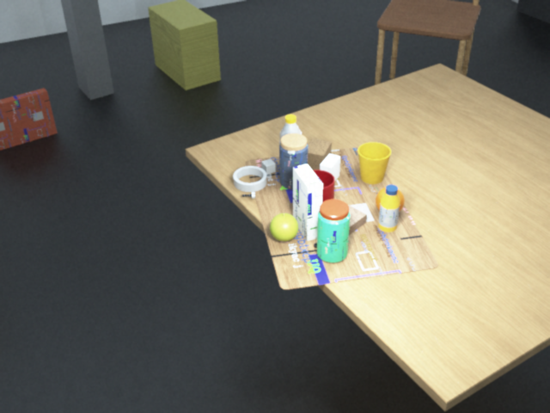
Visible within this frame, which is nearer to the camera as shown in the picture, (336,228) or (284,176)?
(336,228)

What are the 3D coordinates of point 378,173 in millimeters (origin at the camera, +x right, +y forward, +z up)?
(286, 1876, 91)

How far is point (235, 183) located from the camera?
1.898 meters

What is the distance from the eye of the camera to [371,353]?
220.1 cm

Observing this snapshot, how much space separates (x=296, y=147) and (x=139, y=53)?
2549 mm

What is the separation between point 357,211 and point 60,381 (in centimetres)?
109.9

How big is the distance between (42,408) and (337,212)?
1.139 meters

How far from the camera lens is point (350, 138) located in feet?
6.900

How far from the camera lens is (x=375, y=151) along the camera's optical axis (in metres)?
1.919

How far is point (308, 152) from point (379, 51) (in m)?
1.567

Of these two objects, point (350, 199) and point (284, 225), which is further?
point (350, 199)

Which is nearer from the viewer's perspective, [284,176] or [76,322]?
[284,176]

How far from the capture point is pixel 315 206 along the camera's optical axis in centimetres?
165.4

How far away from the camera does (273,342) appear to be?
7.366 feet

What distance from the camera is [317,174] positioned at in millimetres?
1827

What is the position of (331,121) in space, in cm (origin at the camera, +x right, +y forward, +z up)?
(18.1, 218.9, 27.3)

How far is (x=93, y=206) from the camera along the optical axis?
2861 millimetres

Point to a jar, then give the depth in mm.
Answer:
[291, 157], 1818 mm
